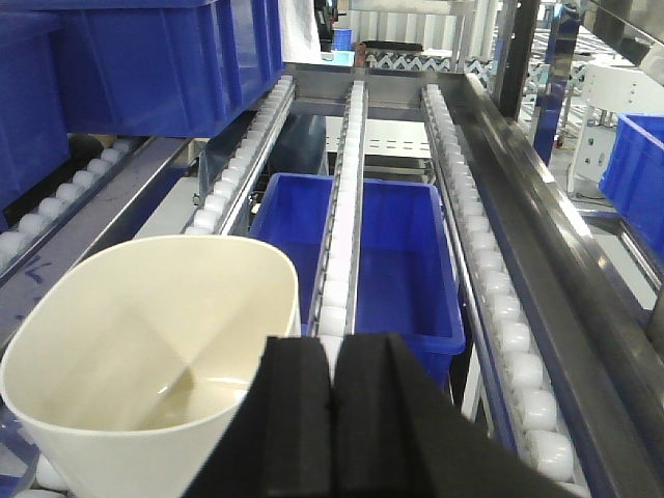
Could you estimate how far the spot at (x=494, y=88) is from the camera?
36.2 inches

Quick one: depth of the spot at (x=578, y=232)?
20.6 inches

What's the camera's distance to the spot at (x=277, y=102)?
35.8 inches

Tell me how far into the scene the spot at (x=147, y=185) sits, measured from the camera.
22.1 inches

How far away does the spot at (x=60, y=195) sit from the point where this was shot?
22.2 inches

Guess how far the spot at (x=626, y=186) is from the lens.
38.5 inches

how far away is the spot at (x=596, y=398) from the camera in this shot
15.1 inches

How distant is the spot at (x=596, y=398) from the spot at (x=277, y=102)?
27.5 inches

